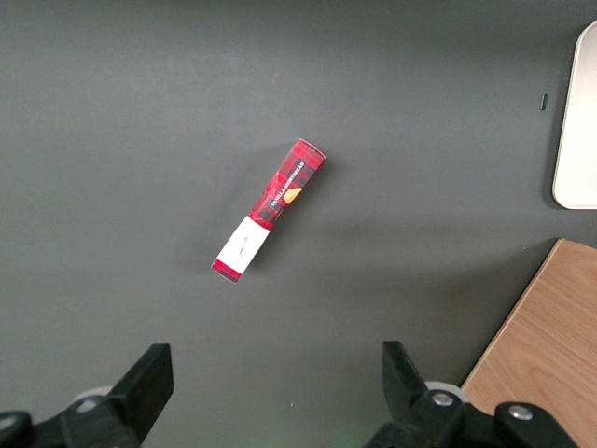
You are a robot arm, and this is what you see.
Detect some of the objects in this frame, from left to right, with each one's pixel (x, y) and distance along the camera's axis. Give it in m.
- red snack packet: [302, 161], 0.462 m
- wooden board: [544, 354], 0.509 m

